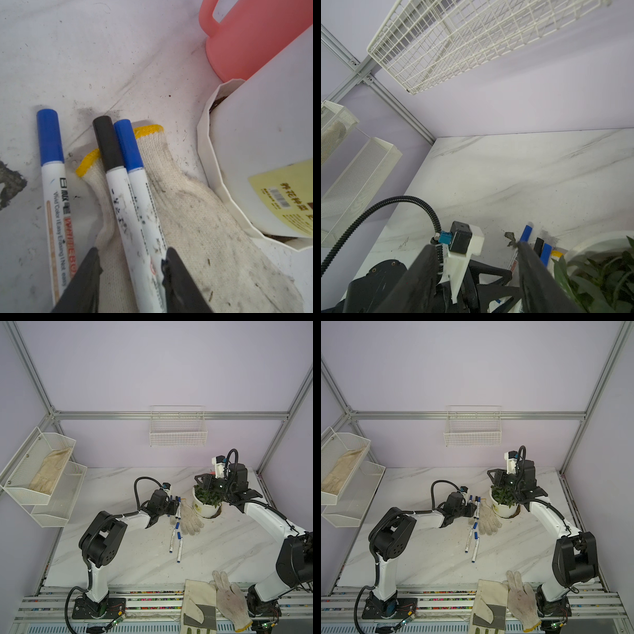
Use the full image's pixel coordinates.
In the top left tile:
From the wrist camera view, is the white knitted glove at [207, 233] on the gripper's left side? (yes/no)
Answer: no
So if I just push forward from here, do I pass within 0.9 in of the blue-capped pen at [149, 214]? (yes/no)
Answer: yes
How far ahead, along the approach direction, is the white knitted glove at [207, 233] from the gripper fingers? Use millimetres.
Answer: ~42 mm
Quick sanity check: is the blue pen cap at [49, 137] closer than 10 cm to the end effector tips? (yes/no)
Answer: yes
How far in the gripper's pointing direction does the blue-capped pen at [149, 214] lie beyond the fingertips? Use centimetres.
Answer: ~3 cm
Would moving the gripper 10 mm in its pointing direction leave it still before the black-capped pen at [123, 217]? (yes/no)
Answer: yes
